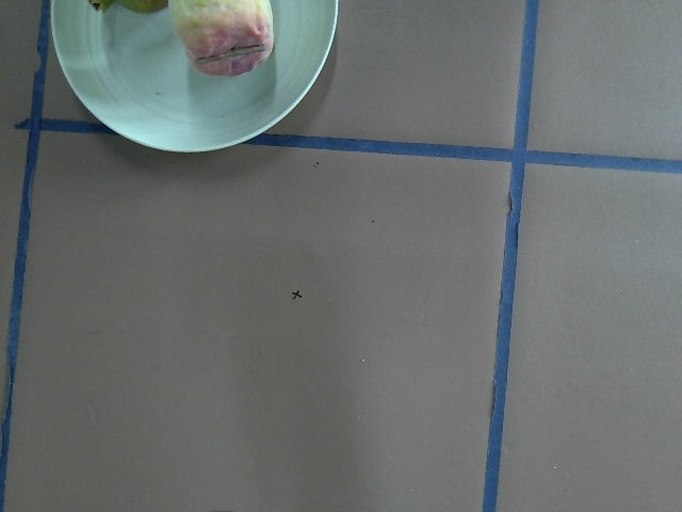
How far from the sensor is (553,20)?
0.392m

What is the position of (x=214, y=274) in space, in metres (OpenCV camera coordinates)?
(-0.105, 0.017, 0.407)

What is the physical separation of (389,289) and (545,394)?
0.480ft

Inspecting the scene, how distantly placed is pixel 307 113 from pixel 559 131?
20.2 centimetres

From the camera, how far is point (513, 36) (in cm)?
39.4

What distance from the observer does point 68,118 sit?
0.418 meters

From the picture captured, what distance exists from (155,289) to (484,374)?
0.909ft

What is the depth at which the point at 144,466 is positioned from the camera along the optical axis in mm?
408

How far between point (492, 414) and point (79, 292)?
0.354m

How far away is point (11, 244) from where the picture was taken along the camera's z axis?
1.376 feet

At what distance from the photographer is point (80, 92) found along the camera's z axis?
0.386 meters

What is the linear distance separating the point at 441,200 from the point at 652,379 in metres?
0.214

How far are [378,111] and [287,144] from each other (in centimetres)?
7.9

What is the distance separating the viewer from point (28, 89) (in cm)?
42.1

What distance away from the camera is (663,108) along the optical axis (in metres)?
0.385

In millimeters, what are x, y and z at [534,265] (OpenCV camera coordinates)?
(152, 8, 389)

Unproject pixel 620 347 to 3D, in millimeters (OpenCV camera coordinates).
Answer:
(217, 72, 383)

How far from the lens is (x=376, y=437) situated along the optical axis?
0.395 meters

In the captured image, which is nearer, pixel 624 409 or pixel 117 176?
pixel 624 409

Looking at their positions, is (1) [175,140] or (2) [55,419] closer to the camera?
(1) [175,140]
